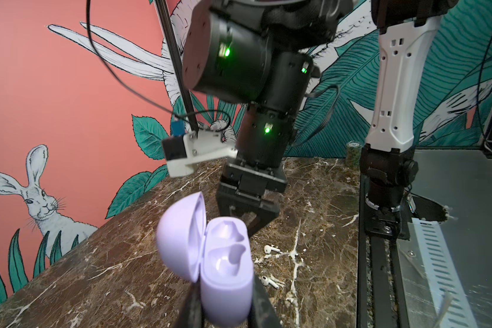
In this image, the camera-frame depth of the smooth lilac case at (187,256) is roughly 2.8 inches.
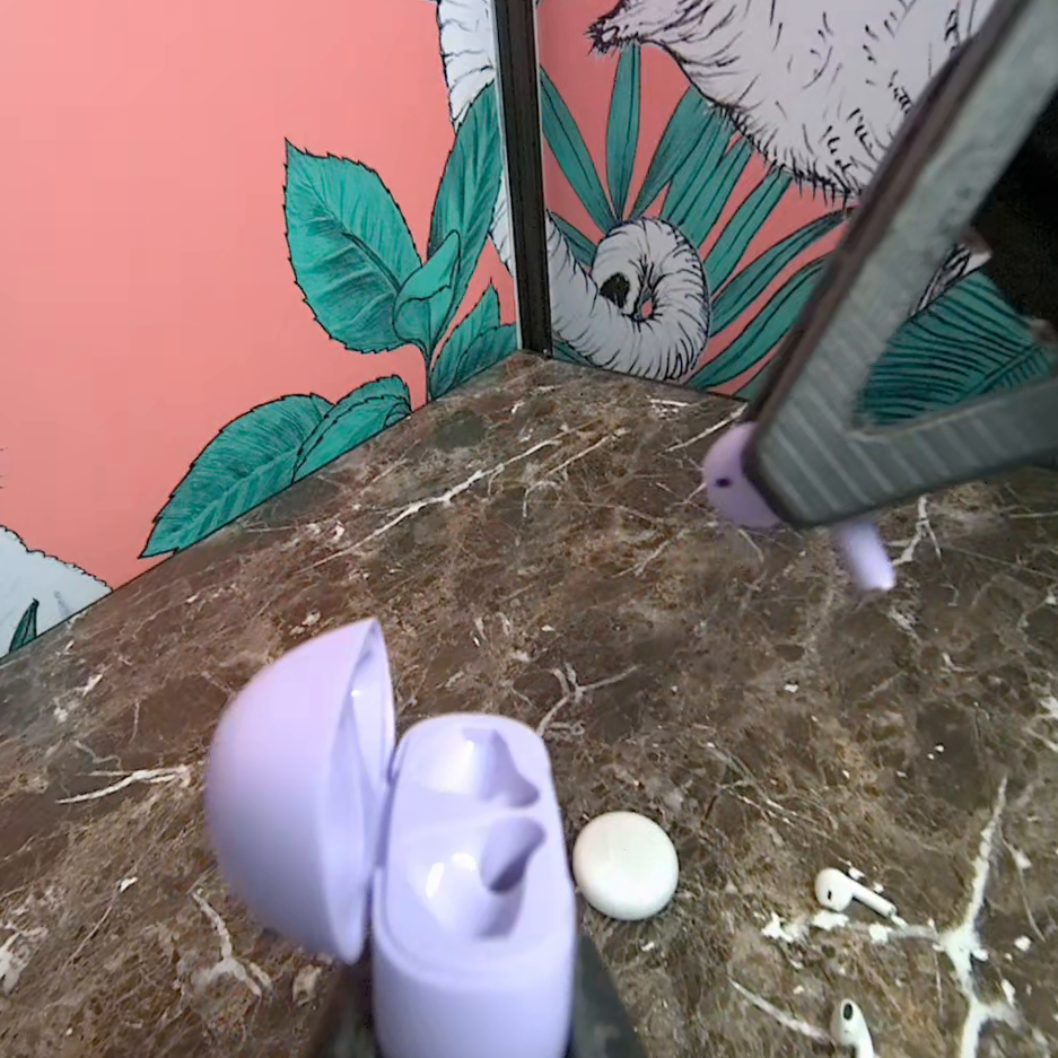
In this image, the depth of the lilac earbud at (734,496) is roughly 4.8 inches.
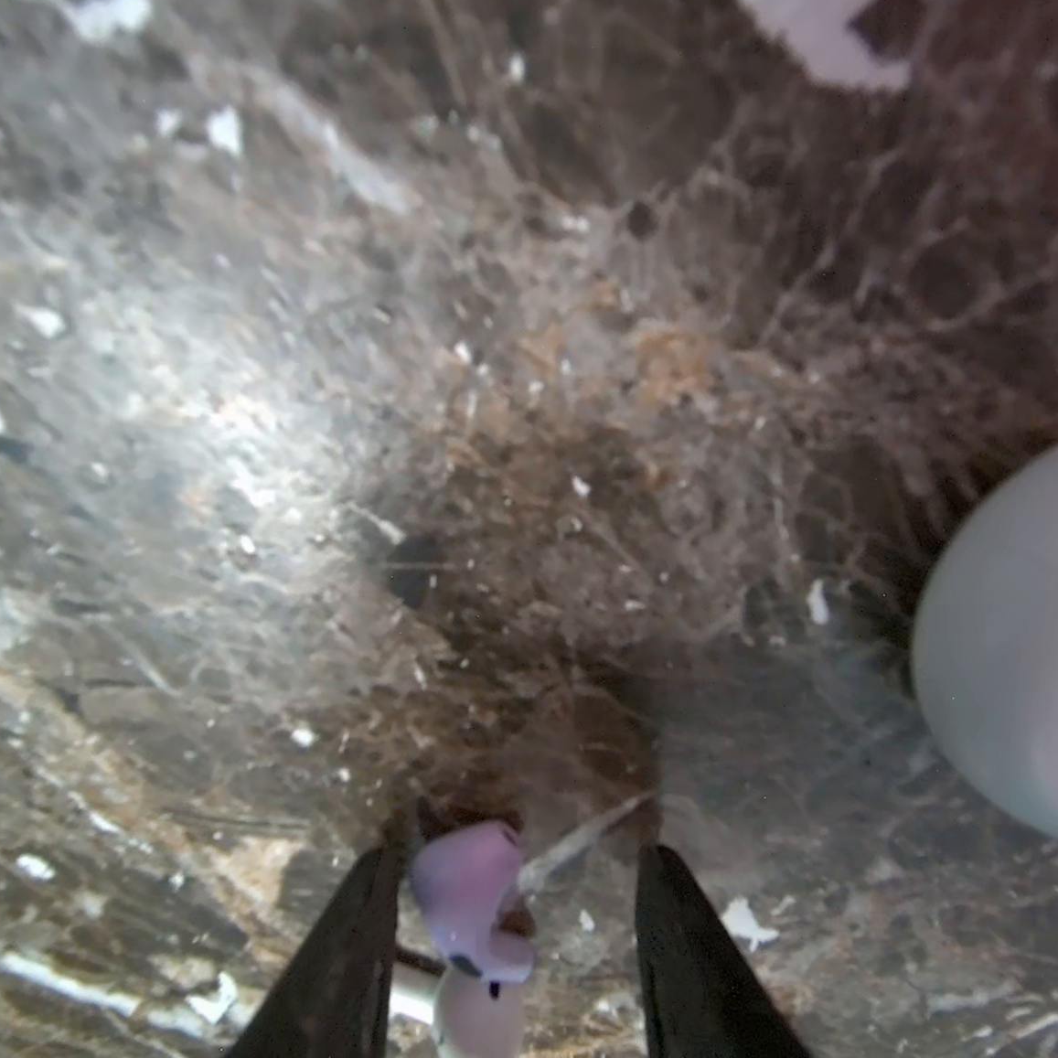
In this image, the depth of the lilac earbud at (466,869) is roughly 3.6 inches.
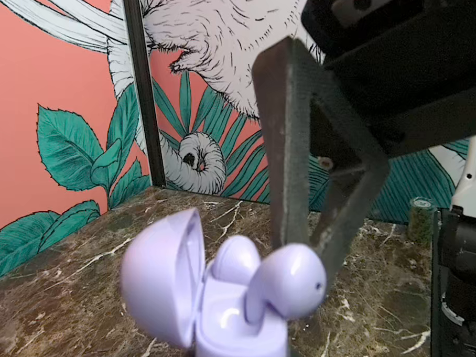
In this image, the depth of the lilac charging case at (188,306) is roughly 3.1 inches.
